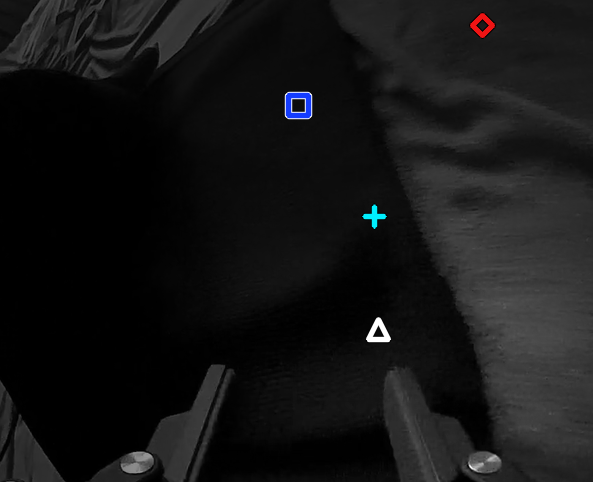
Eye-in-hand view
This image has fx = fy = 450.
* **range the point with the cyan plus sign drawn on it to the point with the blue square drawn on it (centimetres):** 8.0
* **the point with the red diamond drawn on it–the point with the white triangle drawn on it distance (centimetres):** 13.5
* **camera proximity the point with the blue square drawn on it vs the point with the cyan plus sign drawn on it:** point with the cyan plus sign drawn on it
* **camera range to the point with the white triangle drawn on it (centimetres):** 16.4
